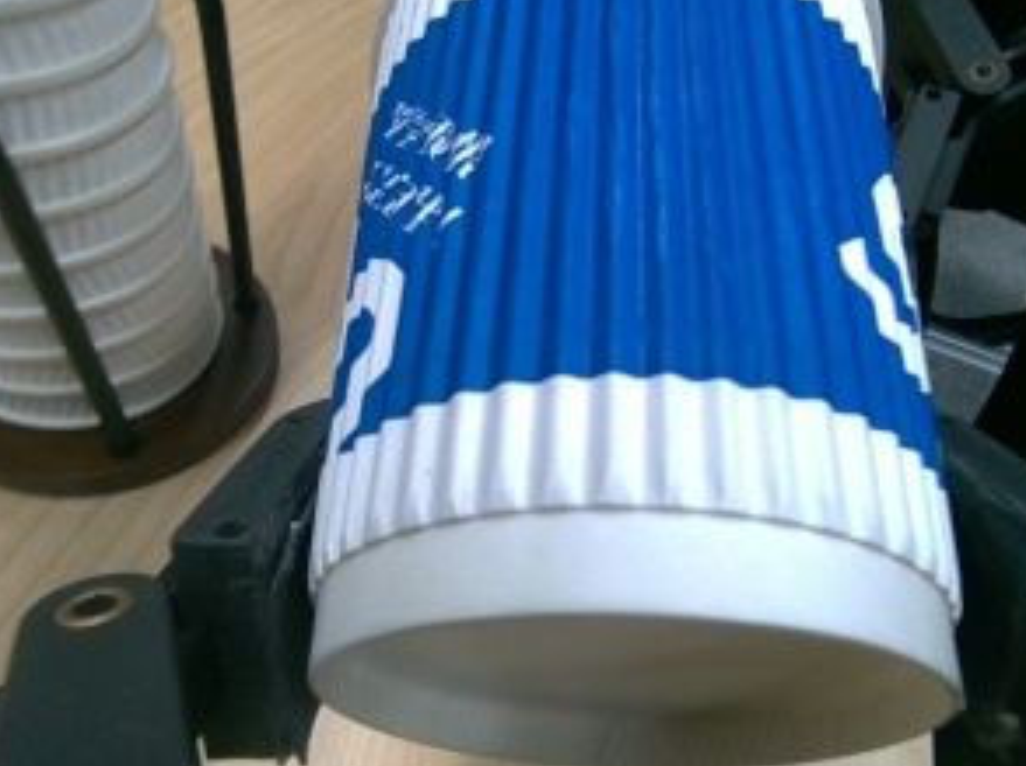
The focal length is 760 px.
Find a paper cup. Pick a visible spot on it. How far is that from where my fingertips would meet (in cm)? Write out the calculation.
Where the fingertips would meet: pixel (594, 452), depth ≈ 11.4 cm
Paper cup: pixel (635, 561), depth ≈ 5.2 cm
Ahead = object depth - fingertip depth = 5.2 - 11.4 = -6.2 cm
Right of the fingertips ≈ -0.2 cm
Down from the fingertips ≈ 0.3 cm
Total distance = √(ahead² + right² + down²) = √((-6.2)² + (-0.2)² + 0.3²) = 6.2 cm
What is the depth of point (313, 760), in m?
0.187
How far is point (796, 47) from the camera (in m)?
0.073
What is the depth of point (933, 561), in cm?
6.1
